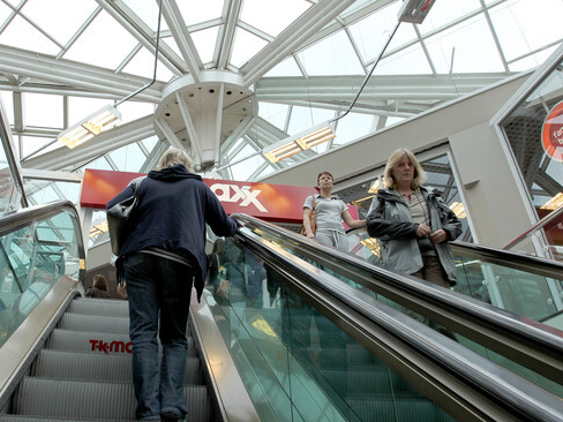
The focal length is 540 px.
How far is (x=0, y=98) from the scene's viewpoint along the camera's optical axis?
19.3ft

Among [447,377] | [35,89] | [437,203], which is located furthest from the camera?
[35,89]

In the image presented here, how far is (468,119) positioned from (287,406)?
32.9ft

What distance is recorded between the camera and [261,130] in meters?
18.9

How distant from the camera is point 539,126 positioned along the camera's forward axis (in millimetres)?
8505

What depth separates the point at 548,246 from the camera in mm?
6326

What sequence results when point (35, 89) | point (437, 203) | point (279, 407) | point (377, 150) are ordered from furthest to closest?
point (35, 89) → point (377, 150) → point (437, 203) → point (279, 407)

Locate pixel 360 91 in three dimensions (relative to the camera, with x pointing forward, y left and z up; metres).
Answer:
(13.32, -1.81, 2.84)

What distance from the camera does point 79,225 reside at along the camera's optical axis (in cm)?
680

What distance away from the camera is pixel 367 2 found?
1536 cm

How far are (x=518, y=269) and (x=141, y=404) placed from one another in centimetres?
259

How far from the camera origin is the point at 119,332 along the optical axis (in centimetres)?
421

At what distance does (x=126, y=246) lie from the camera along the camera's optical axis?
3.12 meters

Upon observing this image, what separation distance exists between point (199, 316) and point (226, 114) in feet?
41.4

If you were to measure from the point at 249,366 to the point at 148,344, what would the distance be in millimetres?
577

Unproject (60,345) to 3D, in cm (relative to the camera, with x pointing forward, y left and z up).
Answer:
(378, 164, -100)

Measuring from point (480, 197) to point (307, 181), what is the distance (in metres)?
4.36

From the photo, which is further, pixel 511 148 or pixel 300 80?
pixel 300 80

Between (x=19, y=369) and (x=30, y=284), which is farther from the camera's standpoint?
(x=30, y=284)

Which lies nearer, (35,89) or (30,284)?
(30,284)

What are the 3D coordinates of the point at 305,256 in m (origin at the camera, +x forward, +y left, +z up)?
(2.97, -0.12, -0.25)

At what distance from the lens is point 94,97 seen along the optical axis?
17.0 meters

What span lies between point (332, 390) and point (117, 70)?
15.6 metres
